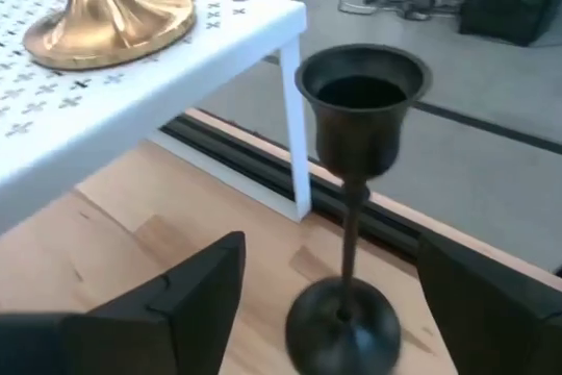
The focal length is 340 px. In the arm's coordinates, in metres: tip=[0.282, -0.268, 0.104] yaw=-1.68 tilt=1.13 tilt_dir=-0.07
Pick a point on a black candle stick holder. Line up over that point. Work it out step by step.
Black candle stick holder: at (360, 81)
Spot straight below the gripper: (331, 356)
Error right in the picture: about 0.010 m
Error up in the picture: about 0.022 m
Picture right, in the arm's axes = (cos(yaw), sin(yaw)) = (cos(-1.68), sin(-1.68)) = (-0.109, -0.994)
Picture up, in the arm's axes = (-sin(yaw), cos(yaw)) = (0.994, -0.109)
Move = error right * picture right + error up * picture up = 0.010 * (-0.109, -0.994) + 0.022 * (0.994, -0.109) = (0.021, -0.012) m
Target = tip + move = (0.282, -0.268) + (0.021, -0.012) = (0.303, -0.280) m
Distance to move = sqrt(0.021^2 + (-0.012)^2) = 0.024 m
Lined up already (within 0.02 m)? 0.024 >= 0.02, so no
